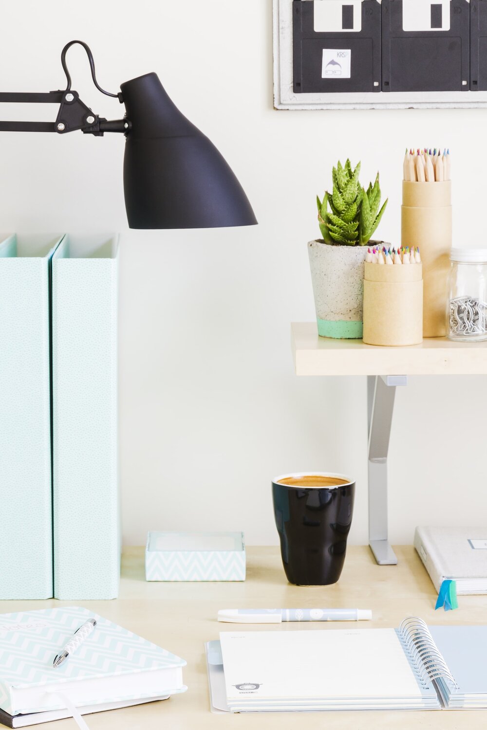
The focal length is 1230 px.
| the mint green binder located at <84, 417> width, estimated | 0.06 meters. |
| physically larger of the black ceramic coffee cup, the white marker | The white marker. |
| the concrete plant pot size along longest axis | 0.08 meters. |
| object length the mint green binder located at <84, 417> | 0.33 meters. |
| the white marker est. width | 0.01 meters. |
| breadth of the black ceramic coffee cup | 0.07 meters. |
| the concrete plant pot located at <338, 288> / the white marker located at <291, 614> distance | 0.29 meters. |
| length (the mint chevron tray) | 0.10 meters. |
